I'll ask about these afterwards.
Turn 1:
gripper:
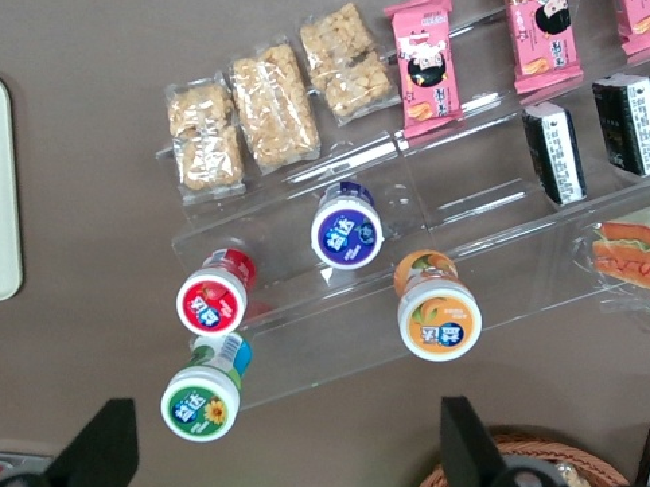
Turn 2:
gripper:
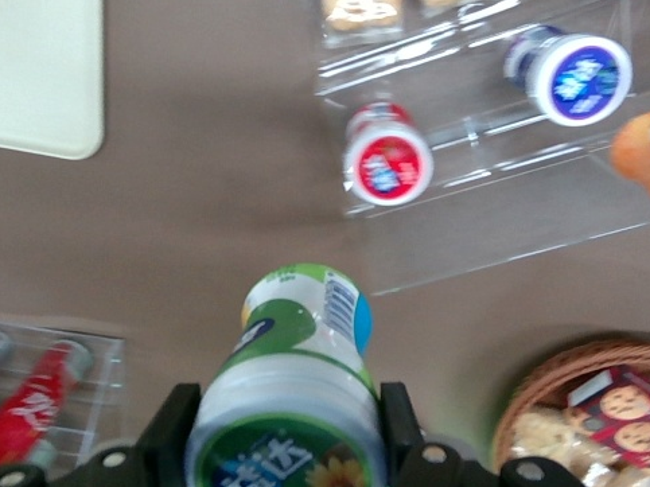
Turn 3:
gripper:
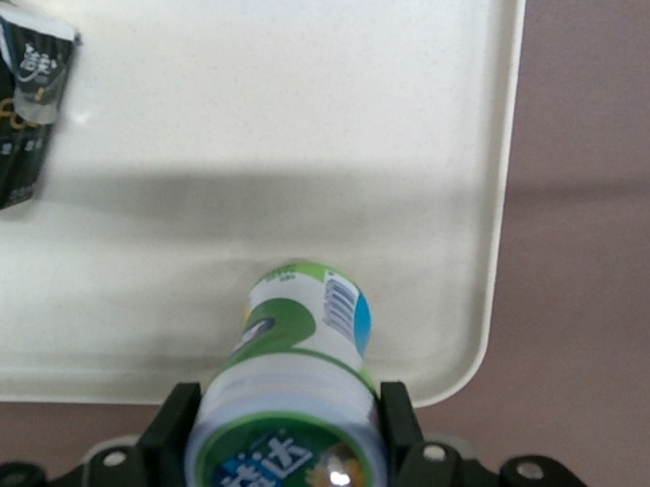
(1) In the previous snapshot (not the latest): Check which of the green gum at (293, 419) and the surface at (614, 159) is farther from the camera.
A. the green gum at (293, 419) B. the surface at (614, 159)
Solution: B
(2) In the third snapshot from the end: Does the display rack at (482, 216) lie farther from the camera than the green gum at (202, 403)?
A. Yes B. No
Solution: A
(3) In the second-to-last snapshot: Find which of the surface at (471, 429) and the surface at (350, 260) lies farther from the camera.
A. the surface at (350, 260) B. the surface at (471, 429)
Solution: B
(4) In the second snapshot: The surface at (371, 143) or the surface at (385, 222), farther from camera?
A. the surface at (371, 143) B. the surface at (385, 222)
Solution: B
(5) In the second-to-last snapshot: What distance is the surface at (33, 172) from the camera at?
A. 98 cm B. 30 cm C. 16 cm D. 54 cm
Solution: D
